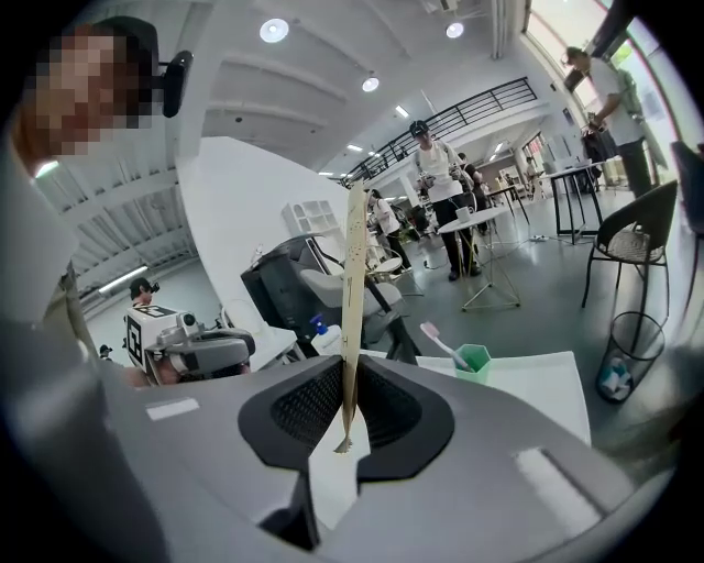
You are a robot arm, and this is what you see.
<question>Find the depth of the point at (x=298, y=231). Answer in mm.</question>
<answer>2682 mm</answer>
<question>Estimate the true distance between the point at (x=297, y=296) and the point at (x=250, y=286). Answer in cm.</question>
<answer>57.9 cm</answer>
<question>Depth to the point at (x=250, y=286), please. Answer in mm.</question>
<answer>1449 mm</answer>
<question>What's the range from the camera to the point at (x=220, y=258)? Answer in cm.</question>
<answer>130.9 cm</answer>
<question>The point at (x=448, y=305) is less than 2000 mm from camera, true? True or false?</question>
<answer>True</answer>
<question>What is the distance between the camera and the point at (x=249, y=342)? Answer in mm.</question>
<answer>151 mm</answer>
